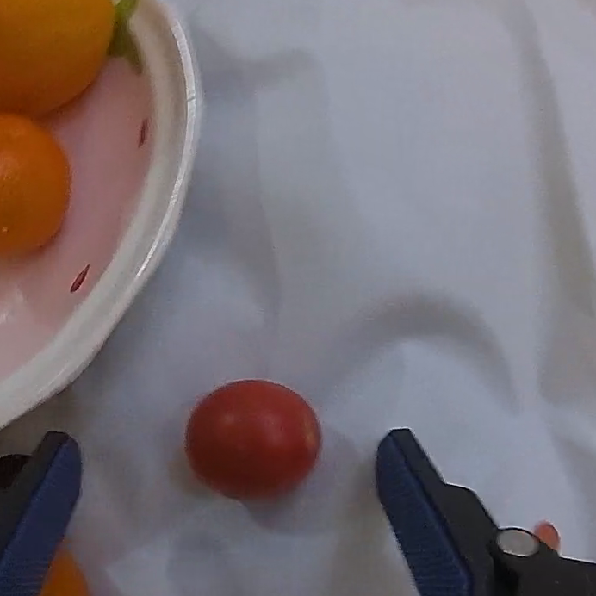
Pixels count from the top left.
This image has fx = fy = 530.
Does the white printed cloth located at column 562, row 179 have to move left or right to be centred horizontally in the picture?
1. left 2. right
1.
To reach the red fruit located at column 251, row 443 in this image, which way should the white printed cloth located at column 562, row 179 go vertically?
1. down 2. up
1.
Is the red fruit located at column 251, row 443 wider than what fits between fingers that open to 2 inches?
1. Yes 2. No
2.
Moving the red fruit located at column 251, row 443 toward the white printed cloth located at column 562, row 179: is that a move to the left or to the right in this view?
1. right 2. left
1.
